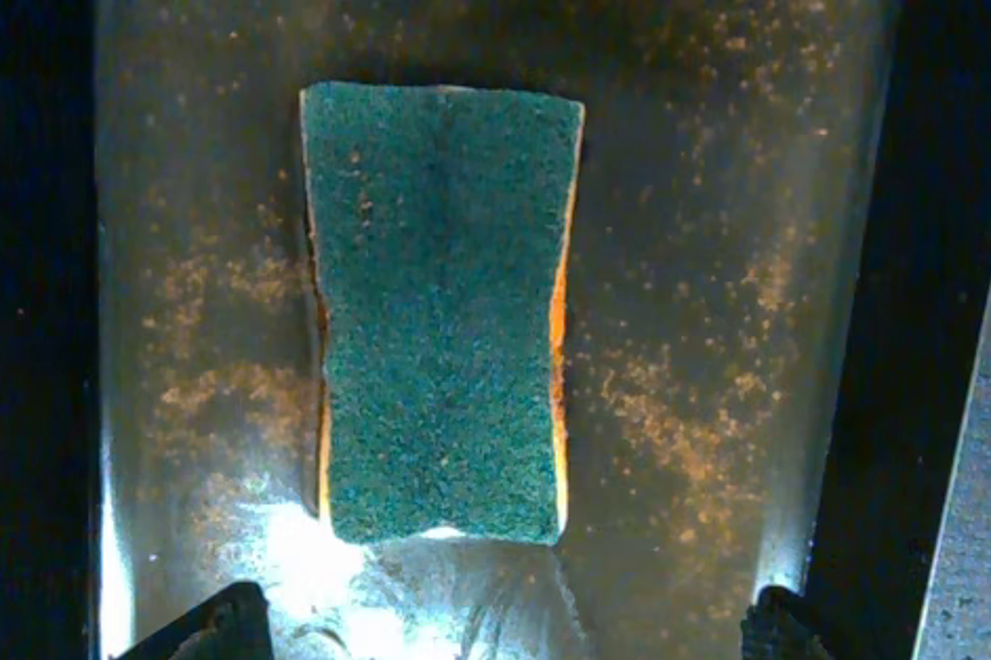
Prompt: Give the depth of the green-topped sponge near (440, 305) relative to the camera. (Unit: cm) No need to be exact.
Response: The green-topped sponge near (440, 305) has a depth from the camera of 13 centimeters.

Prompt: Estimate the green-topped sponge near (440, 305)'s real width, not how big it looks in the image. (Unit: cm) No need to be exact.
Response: The span of the green-topped sponge near (440, 305) from edge to edge is 5 centimeters.

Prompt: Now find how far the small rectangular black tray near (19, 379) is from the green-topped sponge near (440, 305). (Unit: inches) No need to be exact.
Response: The distance of the green-topped sponge near (440, 305) from the small rectangular black tray near (19, 379) is about 3 inches.

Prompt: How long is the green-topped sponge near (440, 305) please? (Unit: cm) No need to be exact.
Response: Based on the photo, the length of the green-topped sponge near (440, 305) is estimated at 8 centimeters.

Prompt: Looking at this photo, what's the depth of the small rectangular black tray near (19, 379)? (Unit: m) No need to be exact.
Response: The range from the camera to the small rectangular black tray near (19, 379) is 0.12 meters.

